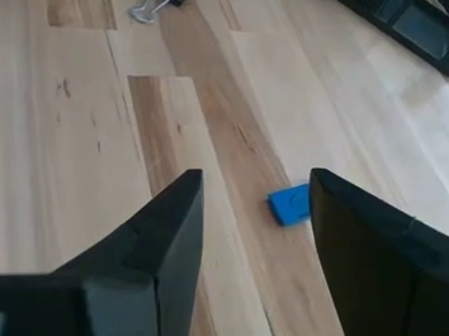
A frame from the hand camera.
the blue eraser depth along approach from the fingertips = 0.110 m.
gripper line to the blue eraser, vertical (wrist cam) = Down 0.078 m.
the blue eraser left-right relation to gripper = Right.
